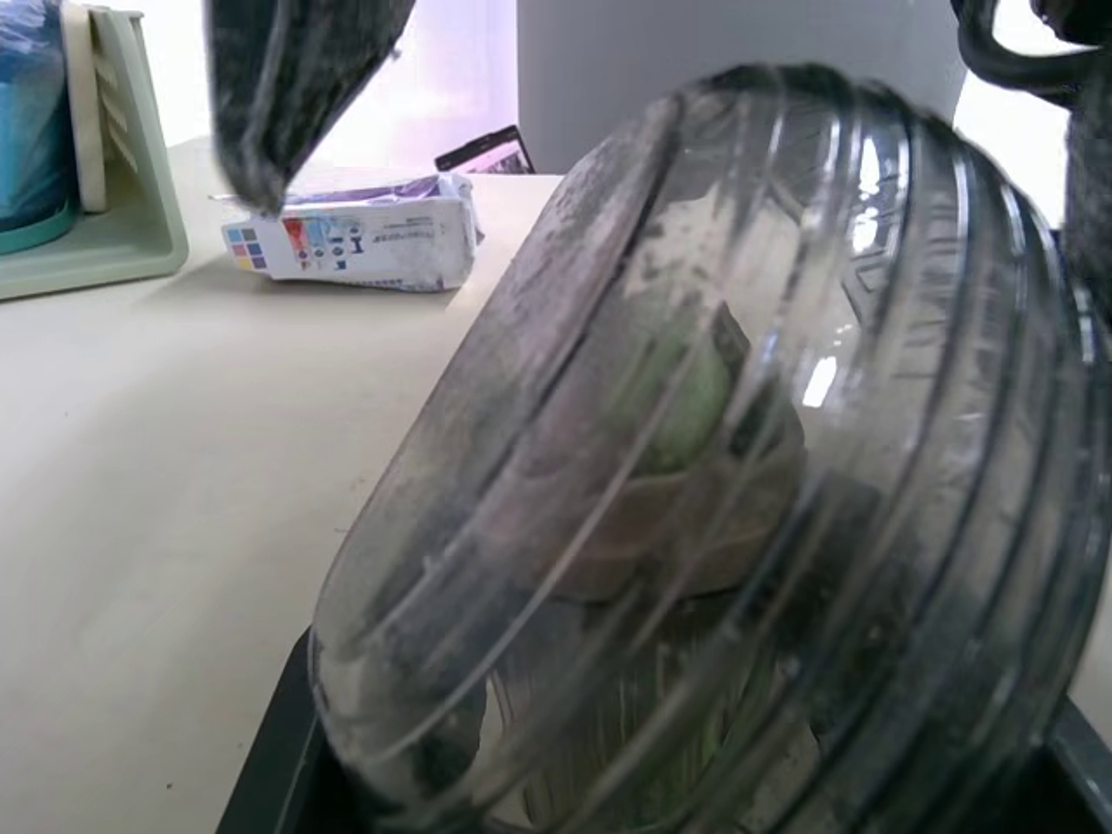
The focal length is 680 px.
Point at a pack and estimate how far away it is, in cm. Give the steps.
Pixel: (358, 240)
Endpoints: (238, 263), (477, 227)
Size in pixels = √((477 − 238)² + (263 − 227)²) = 242 px
Real size ≈ 13.4 cm
Depth = focal length × real size ÷ size in pixels = 680 × 13.4 ÷ 242 = 37.7 cm
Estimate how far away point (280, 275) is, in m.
0.371
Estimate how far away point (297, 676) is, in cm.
7.0
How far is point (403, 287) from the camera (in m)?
0.370
